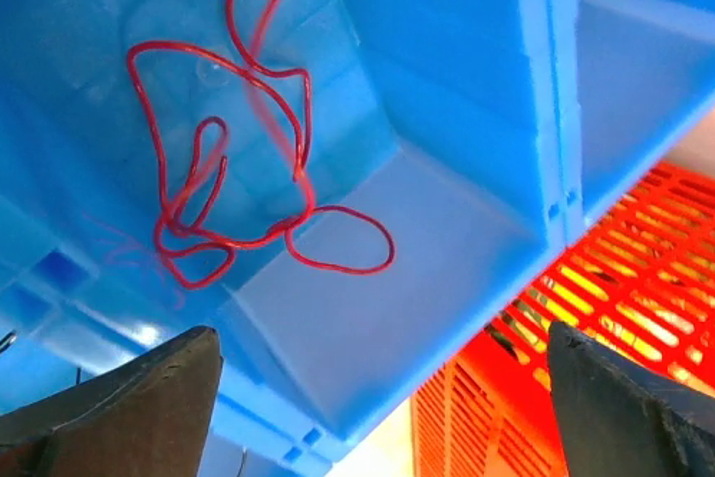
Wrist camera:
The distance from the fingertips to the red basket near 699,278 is 31.0cm.
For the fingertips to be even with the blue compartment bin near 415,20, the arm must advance 12.7cm.
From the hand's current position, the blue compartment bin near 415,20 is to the right.
